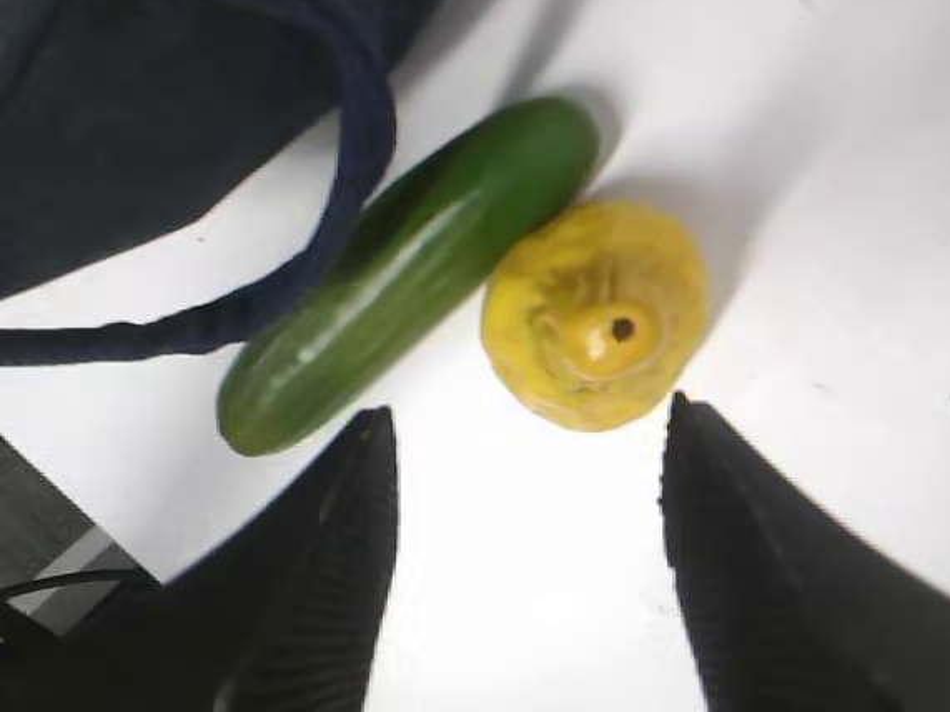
What is the fingertip distance to the cucumber? Tell me briefly.
roughly 5.8 inches
